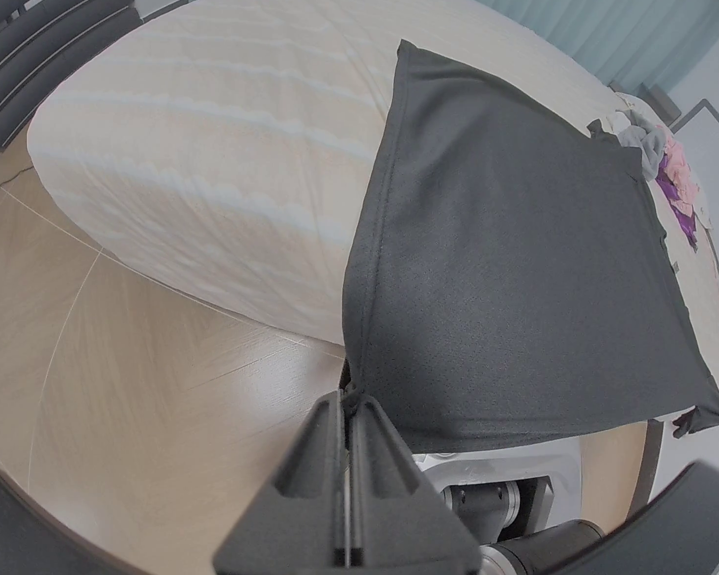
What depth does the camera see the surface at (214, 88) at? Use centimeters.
18.3
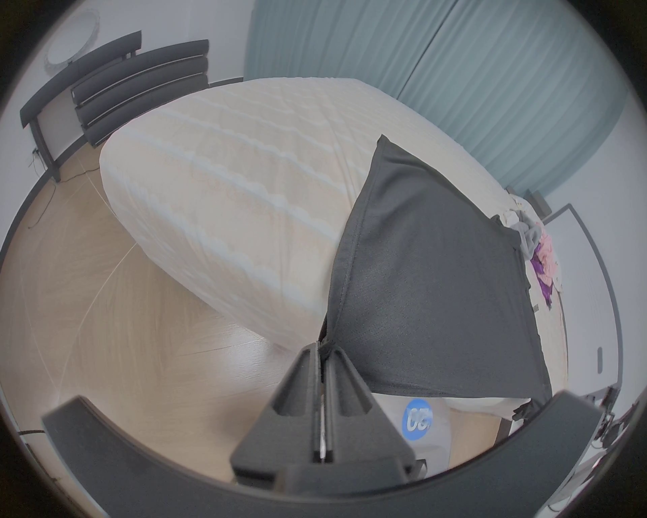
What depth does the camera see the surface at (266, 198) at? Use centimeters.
18.0
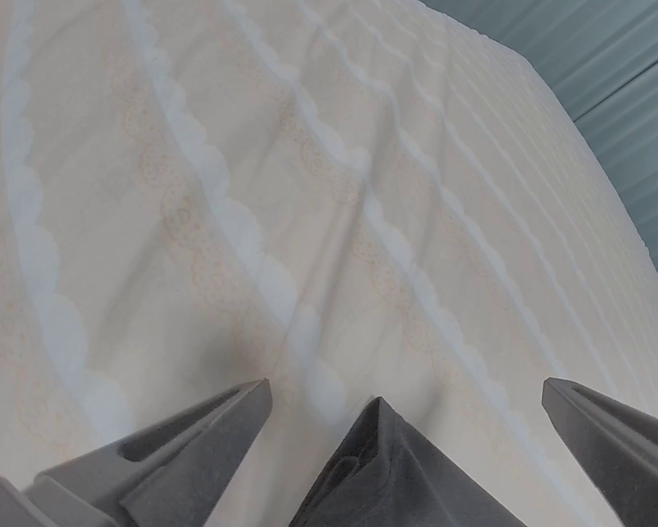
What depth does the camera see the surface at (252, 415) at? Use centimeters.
9.0
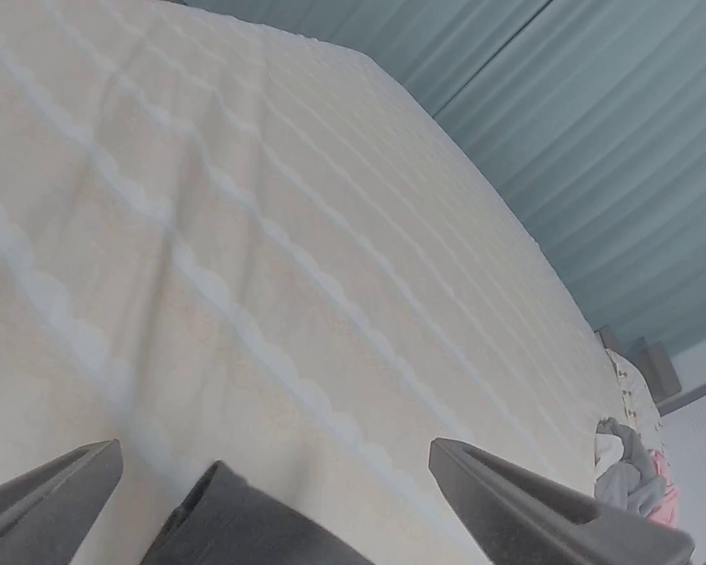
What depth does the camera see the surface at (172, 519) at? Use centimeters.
10.1
